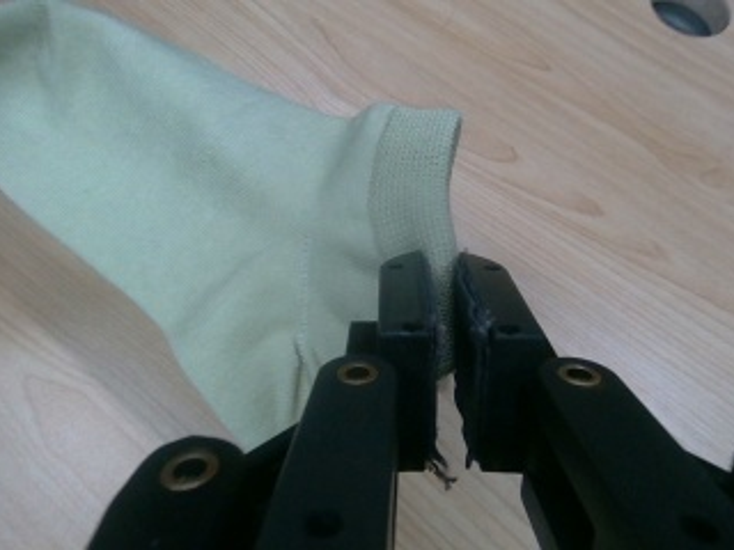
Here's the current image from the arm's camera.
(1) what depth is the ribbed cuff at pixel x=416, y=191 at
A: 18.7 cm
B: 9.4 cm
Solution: B
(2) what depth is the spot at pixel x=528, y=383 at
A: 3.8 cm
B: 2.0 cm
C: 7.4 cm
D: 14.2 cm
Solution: C
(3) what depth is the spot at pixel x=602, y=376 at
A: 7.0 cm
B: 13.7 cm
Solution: A
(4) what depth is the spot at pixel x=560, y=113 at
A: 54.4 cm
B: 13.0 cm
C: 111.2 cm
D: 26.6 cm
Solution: D
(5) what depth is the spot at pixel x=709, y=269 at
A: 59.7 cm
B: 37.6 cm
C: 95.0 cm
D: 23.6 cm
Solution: D
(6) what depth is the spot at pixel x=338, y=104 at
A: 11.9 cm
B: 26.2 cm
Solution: B
